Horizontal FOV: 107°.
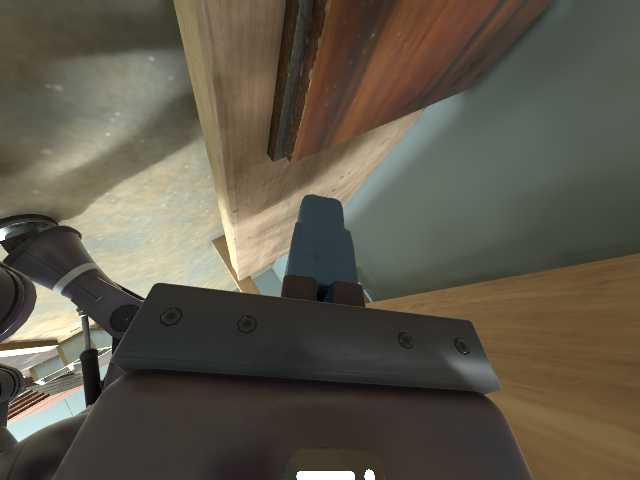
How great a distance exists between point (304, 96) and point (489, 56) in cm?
41.8

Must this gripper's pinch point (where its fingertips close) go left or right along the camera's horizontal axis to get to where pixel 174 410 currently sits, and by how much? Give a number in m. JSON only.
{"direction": "left", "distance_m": 0.025}

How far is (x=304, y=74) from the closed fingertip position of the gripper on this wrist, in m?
0.180

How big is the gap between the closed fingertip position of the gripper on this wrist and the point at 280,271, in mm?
2829

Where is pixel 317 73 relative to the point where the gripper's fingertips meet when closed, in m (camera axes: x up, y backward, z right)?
(0.147, -0.092, 0.000)

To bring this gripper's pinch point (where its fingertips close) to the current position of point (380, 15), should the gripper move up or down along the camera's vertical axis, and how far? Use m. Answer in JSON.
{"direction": "up", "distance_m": 0.187}

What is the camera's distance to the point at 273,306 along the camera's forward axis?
6.4 cm

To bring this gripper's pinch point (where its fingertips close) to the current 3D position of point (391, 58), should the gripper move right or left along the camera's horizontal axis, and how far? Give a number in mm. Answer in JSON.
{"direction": "right", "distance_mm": 83}

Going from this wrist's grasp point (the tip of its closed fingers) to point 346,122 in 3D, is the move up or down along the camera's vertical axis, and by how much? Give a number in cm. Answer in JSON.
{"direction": "up", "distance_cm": 15.7}

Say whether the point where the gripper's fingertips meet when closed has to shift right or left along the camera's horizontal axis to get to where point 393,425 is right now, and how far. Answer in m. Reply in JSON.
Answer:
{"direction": "right", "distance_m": 0.018}

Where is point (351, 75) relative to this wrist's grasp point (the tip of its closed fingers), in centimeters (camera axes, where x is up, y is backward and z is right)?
(16.7, -12.3, 3.6)

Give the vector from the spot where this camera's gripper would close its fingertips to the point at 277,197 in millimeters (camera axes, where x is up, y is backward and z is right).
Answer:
(84, -388, -91)

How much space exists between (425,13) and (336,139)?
0.166m

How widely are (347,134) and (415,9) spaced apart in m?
0.163

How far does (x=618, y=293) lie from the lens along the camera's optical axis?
33.7 centimetres

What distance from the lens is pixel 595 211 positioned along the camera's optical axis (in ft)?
1.527

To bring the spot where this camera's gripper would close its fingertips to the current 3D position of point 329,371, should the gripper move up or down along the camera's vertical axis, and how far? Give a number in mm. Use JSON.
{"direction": "down", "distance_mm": 40}

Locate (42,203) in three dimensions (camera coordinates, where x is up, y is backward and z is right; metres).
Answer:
(0.075, -0.489, -0.571)

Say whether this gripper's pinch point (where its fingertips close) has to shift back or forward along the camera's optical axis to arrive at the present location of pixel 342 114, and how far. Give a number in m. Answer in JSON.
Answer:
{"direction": "forward", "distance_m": 0.181}

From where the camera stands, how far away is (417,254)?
0.907 m
